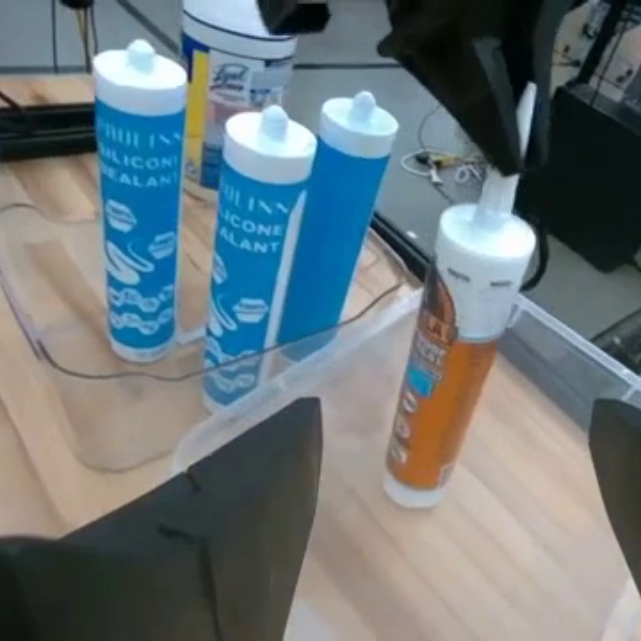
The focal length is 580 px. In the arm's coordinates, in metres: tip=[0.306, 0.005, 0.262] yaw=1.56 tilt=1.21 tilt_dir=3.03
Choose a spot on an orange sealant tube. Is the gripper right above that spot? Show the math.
Orange sealant tube: at (444, 364)
Where the gripper would land: below the picture
Gap right in the picture ≈ 0.044 m
Gap up in the picture ≈ 0.149 m
Picture right, in the arm's axes = (cos(yaw), sin(yaw)) = (cos(1.56), sin(1.56)) = (0.011, 1.000)
Picture up, in the arm's axes = (-sin(yaw), cos(yaw)) = (-1.000, 0.011)
Move = gap right × picture right + gap up × picture up = 0.044 × (0.011, 1.000) + 0.149 × (-1.000, 0.011) = (-0.149, 0.046) m
Target = tip + move = (0.306, 0.005) + (-0.149, 0.046) = (0.157, 0.051) m
Length of the move = √((-0.149)² + 0.046²) = 0.156 m
Lined up (within 0.02 m)? 0.156 ≥ 0.02, so no
